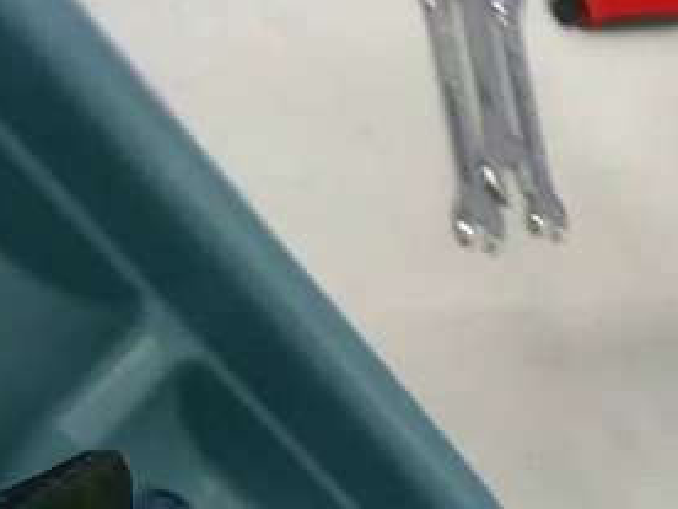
Estimate the extra distance from the camera to pixel [630, 308] compared with pixel [136, 274]. Roughly is fine.
218 mm
In three-dimensional space, how far apart are pixel [136, 274] and pixel [630, 308]? Roughly is fine.
311 mm
What's the camera depth reading for pixel [499, 323]? Roughly is fine.
458 mm
Please tell me the depth of pixel [600, 136] as seen from the camera. Roughly is fine.
531 mm
Which one is more in the foreground, pixel [504, 495] or pixel [11, 195]?
Pixel [11, 195]
Distance of pixel [487, 456] from the lens? Roughly is fine.
437 mm
